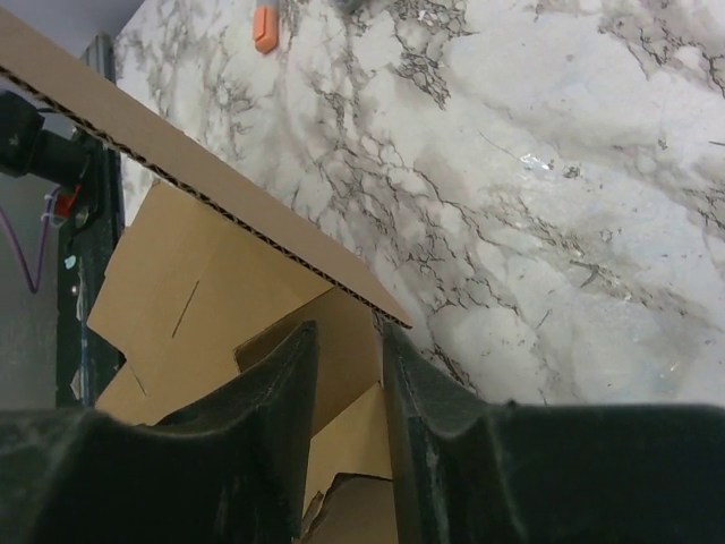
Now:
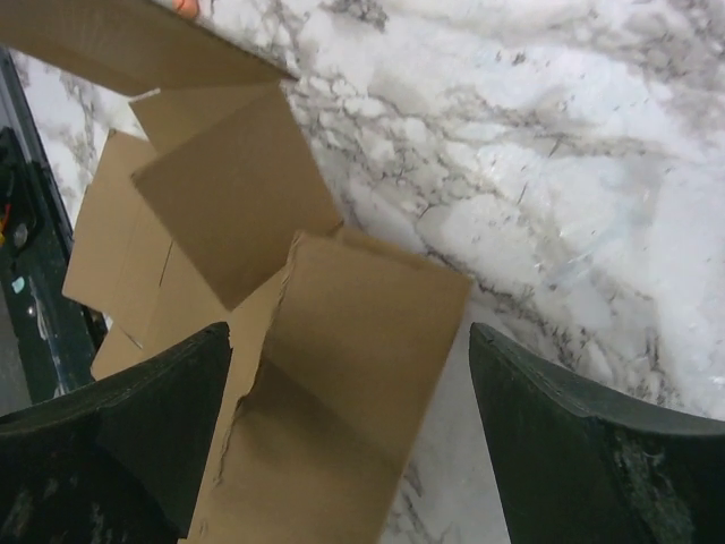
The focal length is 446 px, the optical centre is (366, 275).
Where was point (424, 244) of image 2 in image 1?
[432, 341]
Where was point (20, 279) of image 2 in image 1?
[73, 257]
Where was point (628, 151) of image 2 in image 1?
[667, 306]
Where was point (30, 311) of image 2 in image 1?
[73, 289]
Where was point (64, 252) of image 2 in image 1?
[113, 241]
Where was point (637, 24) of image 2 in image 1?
[708, 167]
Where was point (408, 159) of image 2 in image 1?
[437, 247]
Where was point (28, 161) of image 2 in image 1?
[105, 148]
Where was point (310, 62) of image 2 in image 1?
[366, 121]
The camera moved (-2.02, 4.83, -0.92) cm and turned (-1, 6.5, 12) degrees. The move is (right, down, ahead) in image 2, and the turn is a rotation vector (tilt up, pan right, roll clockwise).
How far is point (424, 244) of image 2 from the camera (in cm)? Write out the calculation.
Same point in image 1: (432, 341)
Lens distortion: small
Corrected for the turn = (432, 341) rotated by (1, -6.5, -12) degrees = (392, 323)
Parallax in y = 323 - 244 = 79 px
Pixels from centre = 323 - 275 = 48 px
Depth = (focal length * move down - pixels from centre * move ahead) / parallax = (446 * 4.83 - 48 * (-0.92)) / 79 = (2154.18 - (-44.16)) / 79 = 2198.34 / 79 = 27.8 cm
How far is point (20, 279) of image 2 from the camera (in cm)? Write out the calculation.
Same point in image 1: (73, 257)
Lens distortion: small
Corrected for the turn = (73, 257) rotated by (1, -6.5, -12) degrees = (-3, 320)
Parallax in y = 320 - 279 = 41 px
Pixels from centre = 320 - 275 = 45 px
Depth = (focal length * move down - pixels from centre * move ahead) / parallax = (446 * 4.83 - 45 * (-0.92)) / 41 = (2154.18 - (-41.4)) / 41 = 2195.58 / 41 = 53.6 cm
